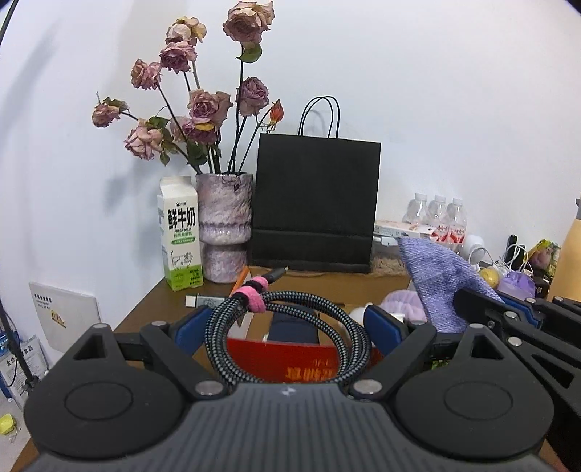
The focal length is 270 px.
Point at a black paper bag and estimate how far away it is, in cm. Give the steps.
Position in the image: (316, 200)
Endpoints: (252, 198), (376, 209)
Span in the image = sqrt((376 - 252)**2 + (209 - 198)**2) = 124 px
Actual span ~ 25.6 cm
Distance = focal length * actual span / span in the image = 270 * 25.6 / 124 = 55.7 cm
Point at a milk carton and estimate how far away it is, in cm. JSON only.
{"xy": [180, 232], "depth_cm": 51.5}
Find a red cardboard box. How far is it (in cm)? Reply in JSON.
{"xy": [287, 359], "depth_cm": 29.2}
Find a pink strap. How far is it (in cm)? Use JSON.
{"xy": [251, 298], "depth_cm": 15.4}
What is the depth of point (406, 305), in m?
0.40
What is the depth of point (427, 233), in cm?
52.5
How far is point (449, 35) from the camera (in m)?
0.52
